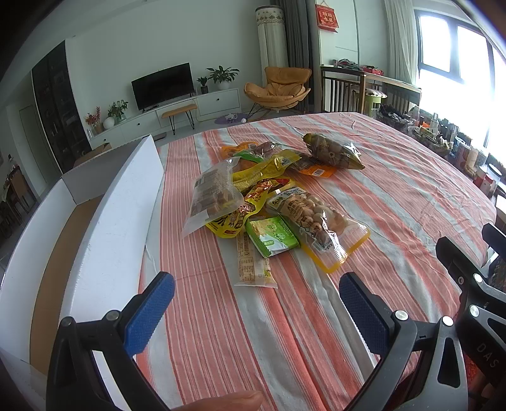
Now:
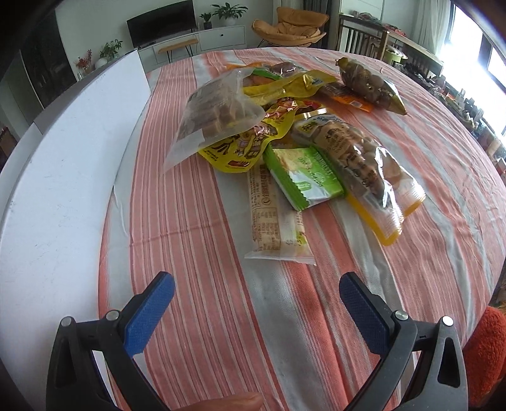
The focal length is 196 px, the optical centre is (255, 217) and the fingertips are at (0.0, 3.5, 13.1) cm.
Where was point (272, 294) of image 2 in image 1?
[252, 308]
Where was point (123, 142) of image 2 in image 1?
[149, 213]
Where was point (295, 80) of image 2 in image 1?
[269, 163]
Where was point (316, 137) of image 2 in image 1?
[281, 208]
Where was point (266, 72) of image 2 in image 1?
[251, 155]
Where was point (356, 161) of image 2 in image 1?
[306, 221]
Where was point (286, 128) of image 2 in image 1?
[261, 204]
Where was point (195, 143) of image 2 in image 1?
[203, 219]
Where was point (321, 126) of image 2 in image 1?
[285, 200]
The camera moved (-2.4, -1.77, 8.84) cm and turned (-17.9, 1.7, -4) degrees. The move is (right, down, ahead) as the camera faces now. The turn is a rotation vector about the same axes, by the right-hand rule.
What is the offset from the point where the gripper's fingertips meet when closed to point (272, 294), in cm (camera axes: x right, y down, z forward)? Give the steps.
Same point in image 1: (252, 308)
Lens distortion: too large to triangulate
Depth by eye ≈ 11.6 cm
Right of the camera ≈ 1.1 cm
Down from the camera ≈ 4.8 cm
From the fingertips = (right, down, depth) − fingertips = (1.1, 4.8, 11.6) − (0.0, 3.5, 13.1) = (1.1, 1.3, -1.5) cm
Would closing now pinch that exact spot? yes
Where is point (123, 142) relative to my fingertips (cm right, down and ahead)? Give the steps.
Same point in image 1: (149, 213)
Lens distortion: too large to triangulate
Depth by eye ≈ 18.7 cm
Right of the camera ≈ -16.2 cm
Down from the camera ≈ -9.3 cm
From the fingertips = (right, down, depth) − fingertips = (-16.2, -9.3, 18.7) − (0.0, 3.5, 13.1) = (-16.2, -12.8, 5.6) cm
Would closing now pinch that exact spot? no
